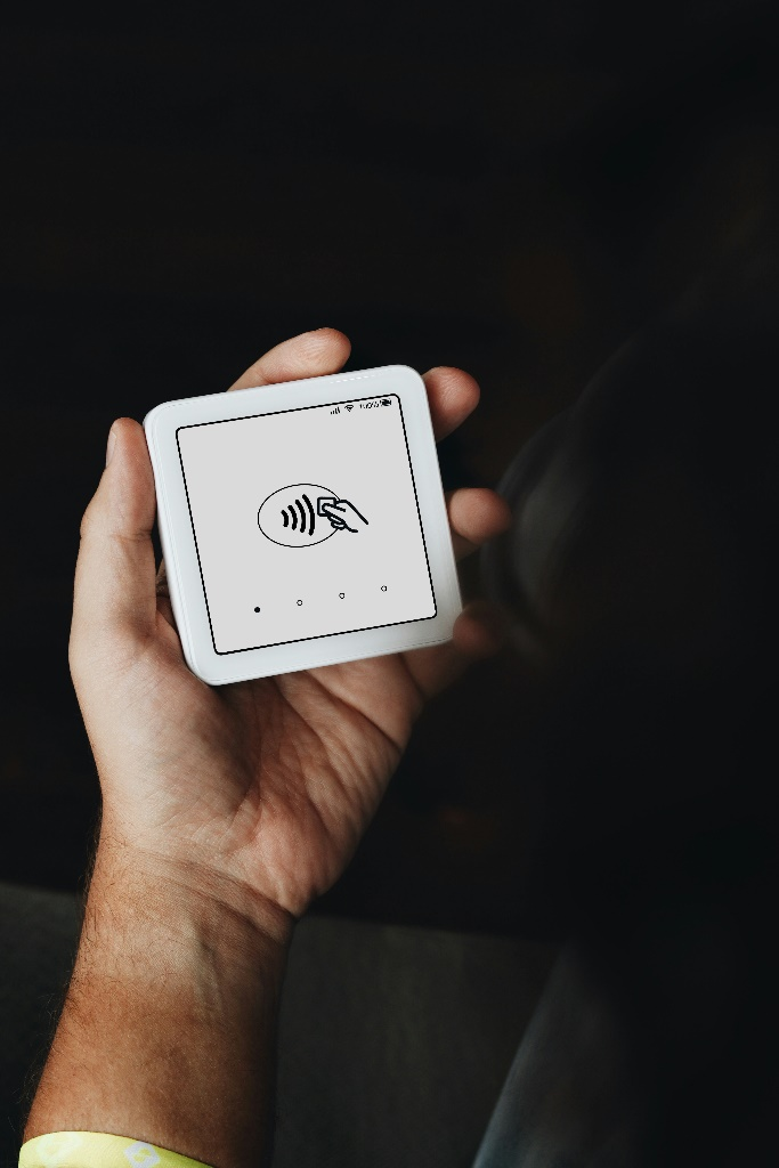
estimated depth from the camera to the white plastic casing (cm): 46.4
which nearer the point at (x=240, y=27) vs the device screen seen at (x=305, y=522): device screen seen at (x=305, y=522)
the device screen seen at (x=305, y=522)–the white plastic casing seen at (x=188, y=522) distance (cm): 3.4
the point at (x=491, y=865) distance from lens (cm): 56.8
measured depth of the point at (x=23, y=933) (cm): 54.1
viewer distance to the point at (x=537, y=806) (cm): 56.0
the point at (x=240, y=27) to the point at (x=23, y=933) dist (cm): 33.1
